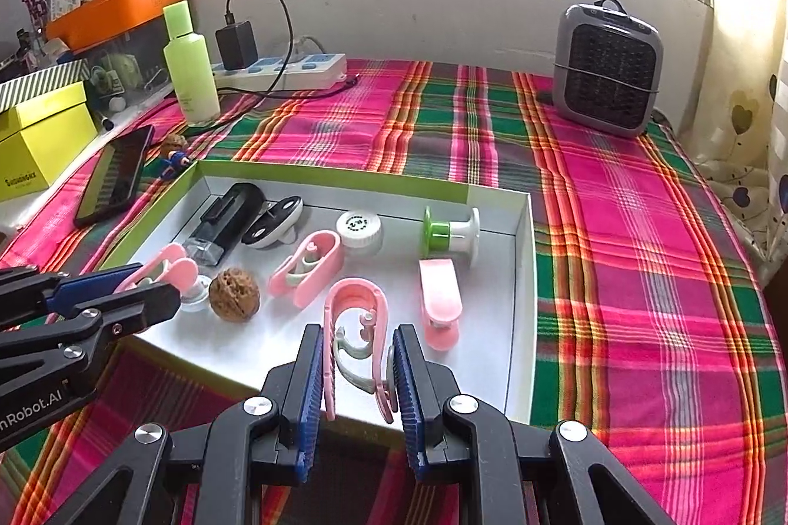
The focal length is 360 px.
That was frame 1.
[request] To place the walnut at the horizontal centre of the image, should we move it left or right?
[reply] Right
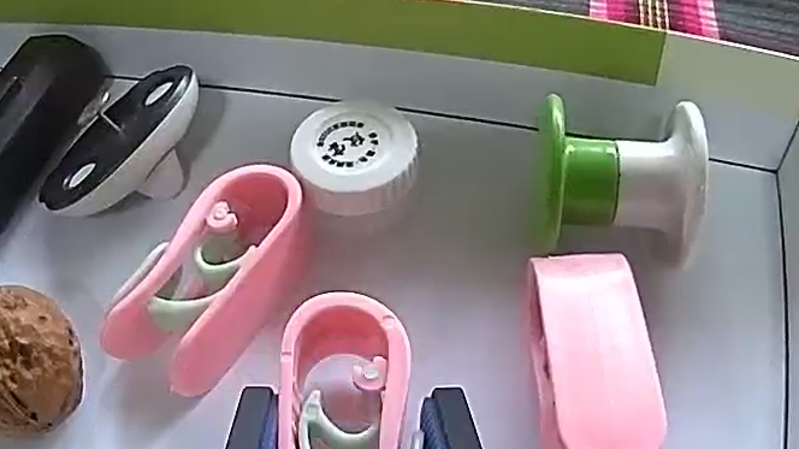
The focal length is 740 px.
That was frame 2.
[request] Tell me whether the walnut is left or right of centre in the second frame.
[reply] Left
